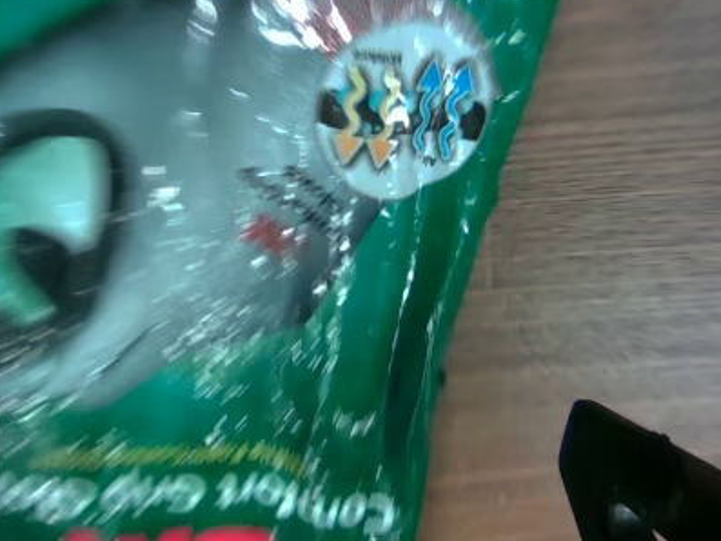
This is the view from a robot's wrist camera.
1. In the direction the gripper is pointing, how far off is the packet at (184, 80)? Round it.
Looking down the gripper's axis, the fingertips are behind the packet at (184, 80) by 4 cm.
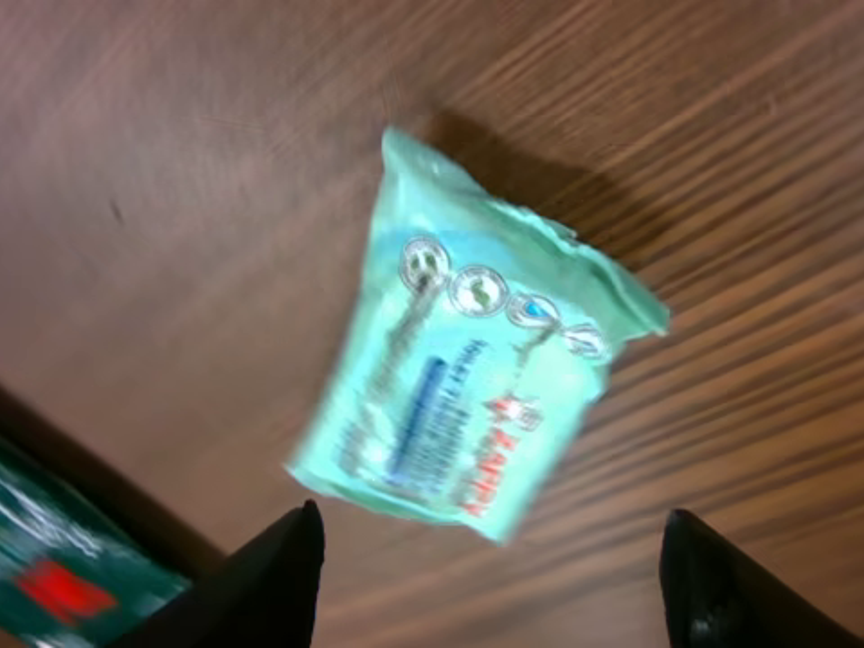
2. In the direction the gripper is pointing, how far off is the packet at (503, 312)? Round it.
Looking down the gripper's axis, the fingertips are behind the packet at (503, 312) by 6 cm.
